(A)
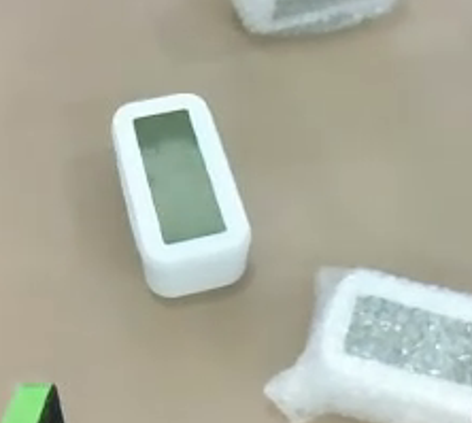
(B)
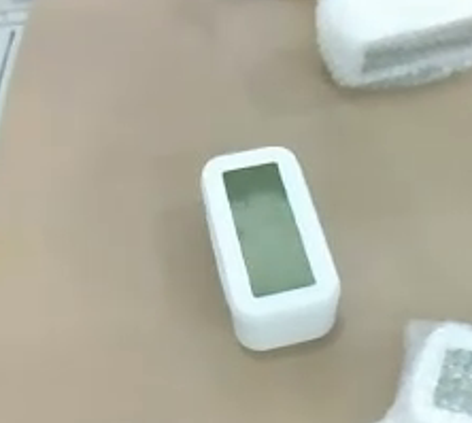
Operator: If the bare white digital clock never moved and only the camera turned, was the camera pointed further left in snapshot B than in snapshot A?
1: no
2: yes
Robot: 2
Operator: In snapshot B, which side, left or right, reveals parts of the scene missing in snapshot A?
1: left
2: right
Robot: 1
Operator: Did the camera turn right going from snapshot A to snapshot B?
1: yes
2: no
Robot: 2
